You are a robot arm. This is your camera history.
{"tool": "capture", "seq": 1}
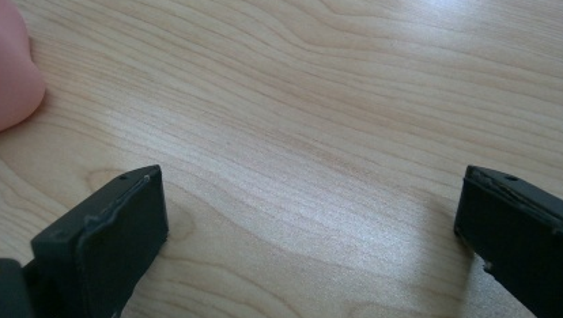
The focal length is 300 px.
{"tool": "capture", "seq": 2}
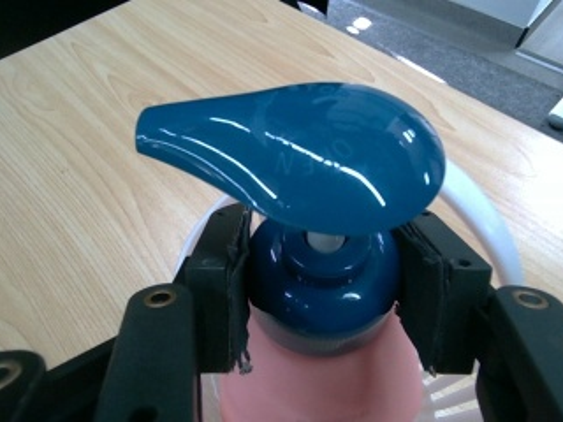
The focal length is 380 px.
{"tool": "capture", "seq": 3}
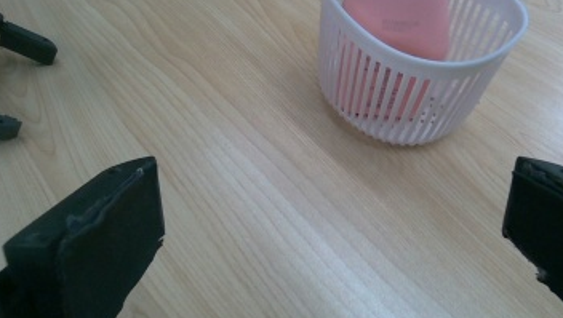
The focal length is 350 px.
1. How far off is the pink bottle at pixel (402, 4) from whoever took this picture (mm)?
187mm
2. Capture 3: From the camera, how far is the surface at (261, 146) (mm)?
261mm
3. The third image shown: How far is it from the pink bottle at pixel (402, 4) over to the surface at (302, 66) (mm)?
128mm
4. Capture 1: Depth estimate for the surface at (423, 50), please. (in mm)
130mm
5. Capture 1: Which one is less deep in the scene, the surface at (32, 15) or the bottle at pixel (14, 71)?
the bottle at pixel (14, 71)
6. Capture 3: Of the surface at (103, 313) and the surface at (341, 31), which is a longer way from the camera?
the surface at (341, 31)
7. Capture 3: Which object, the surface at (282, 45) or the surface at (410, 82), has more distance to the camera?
the surface at (282, 45)
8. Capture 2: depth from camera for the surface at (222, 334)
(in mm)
76mm
